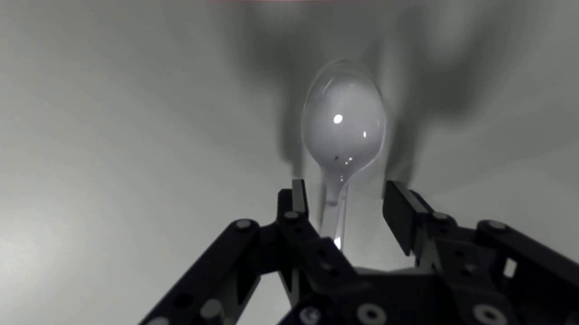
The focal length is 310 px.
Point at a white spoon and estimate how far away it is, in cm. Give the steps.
Pixel: (344, 112)
Edge pixels: (305, 144), (372, 161)
Size in the image = √((372 - 305)² + (161 - 144)²) = 69 px
True size ≈ 3.7 cm
Depth = focal length × true size / size in the image = 310 × 3.7 / 69 = 16.6 cm
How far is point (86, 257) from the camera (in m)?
0.225
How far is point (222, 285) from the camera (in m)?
0.090
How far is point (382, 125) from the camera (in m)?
0.155
